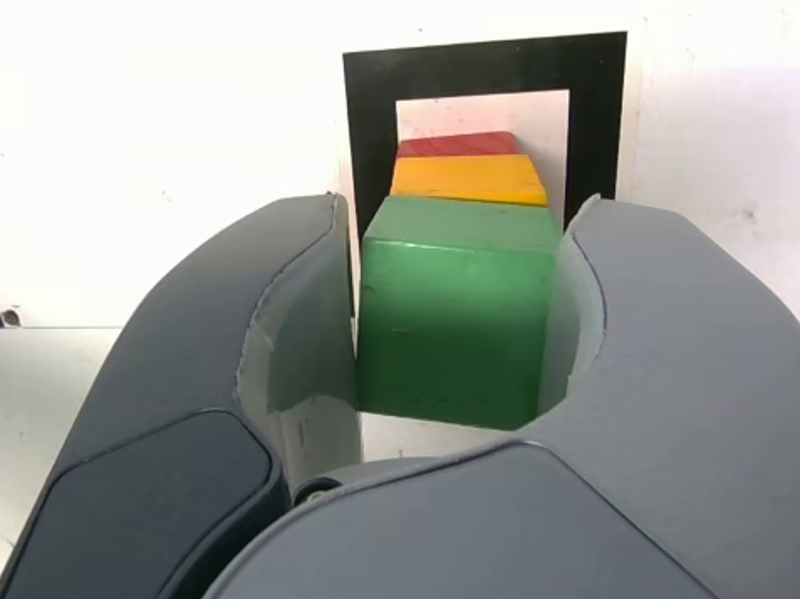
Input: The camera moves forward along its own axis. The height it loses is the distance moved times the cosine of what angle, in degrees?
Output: 27°
